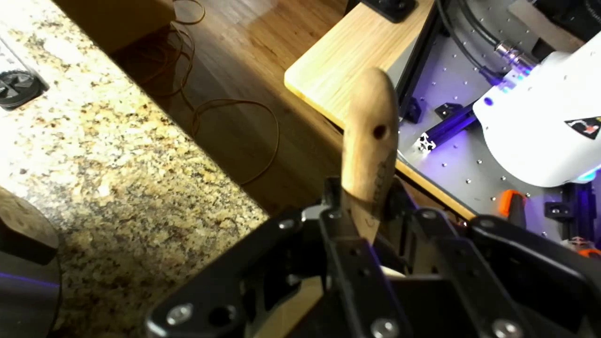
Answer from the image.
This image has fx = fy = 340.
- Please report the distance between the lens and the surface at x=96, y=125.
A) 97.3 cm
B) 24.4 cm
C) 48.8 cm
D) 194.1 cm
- C
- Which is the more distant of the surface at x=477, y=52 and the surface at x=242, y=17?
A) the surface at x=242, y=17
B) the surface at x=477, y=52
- A
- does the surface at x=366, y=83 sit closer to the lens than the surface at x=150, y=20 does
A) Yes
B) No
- A
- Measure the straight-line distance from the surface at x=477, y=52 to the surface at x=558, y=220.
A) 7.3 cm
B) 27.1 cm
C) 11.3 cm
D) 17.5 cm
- B
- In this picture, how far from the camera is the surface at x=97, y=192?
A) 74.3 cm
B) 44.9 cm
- B
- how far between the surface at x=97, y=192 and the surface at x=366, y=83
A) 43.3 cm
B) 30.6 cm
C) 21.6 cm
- A
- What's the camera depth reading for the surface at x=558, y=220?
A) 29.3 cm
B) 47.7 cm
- B
